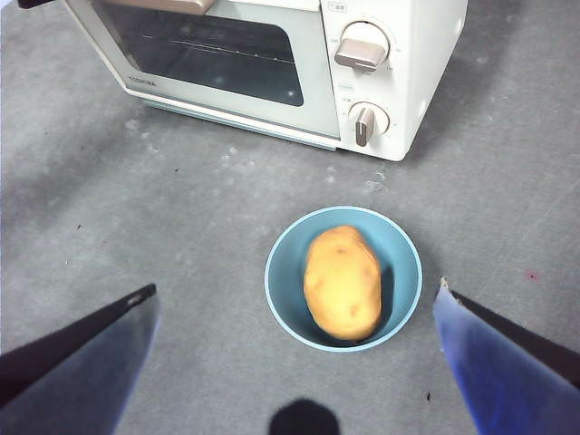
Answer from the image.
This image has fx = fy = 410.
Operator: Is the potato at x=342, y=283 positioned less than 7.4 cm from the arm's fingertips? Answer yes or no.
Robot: no
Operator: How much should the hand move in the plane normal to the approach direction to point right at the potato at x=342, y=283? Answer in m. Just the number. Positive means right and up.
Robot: 0.034, -0.086
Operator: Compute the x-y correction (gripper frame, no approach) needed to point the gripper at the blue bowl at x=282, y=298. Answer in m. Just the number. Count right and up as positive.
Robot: -0.012, -0.109
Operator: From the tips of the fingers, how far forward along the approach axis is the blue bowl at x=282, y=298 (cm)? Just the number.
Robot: 16.8
